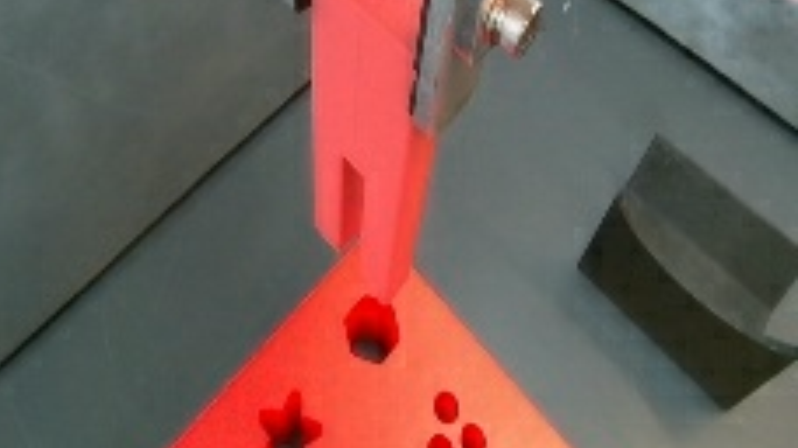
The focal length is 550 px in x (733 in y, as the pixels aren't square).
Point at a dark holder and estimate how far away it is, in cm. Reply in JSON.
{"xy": [701, 302], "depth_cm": 34.8}
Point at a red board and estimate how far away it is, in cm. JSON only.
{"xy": [428, 446], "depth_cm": 31.7}
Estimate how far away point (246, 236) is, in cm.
43.0
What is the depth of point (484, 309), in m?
0.404
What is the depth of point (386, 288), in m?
0.207
